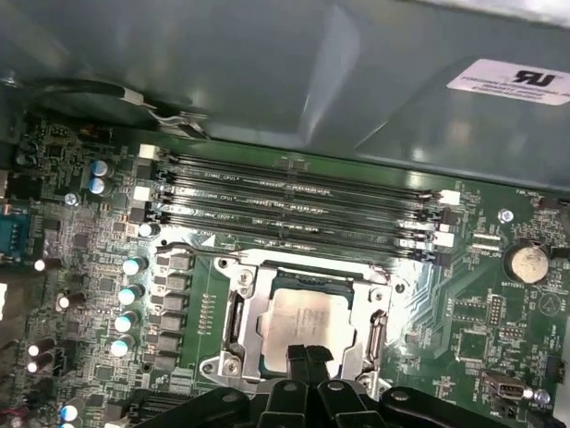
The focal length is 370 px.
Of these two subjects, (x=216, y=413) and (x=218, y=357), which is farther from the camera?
(x=218, y=357)

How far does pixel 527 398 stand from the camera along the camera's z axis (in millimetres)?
196

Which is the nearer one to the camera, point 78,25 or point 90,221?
point 78,25

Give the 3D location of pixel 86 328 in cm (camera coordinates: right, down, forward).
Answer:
(-10.3, 6.0, 18.8)

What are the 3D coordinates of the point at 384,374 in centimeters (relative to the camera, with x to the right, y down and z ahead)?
(5.3, 8.6, 19.4)

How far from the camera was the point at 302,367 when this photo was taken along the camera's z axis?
0.132m

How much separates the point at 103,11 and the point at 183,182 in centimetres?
10.4

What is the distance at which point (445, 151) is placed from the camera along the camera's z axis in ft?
0.514

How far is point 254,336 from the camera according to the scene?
7.27 inches

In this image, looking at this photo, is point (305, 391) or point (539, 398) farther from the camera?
point (539, 398)

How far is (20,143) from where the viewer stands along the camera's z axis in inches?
7.23

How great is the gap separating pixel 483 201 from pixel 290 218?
105 millimetres

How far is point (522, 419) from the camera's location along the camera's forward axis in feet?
0.646

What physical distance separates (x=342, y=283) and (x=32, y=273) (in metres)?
0.155

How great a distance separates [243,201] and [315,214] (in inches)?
1.50

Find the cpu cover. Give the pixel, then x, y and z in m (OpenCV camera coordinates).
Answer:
(256, 316), at (-0.014, 0.052, 0.185)

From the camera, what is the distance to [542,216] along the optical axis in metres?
0.199

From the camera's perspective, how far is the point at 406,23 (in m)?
0.070
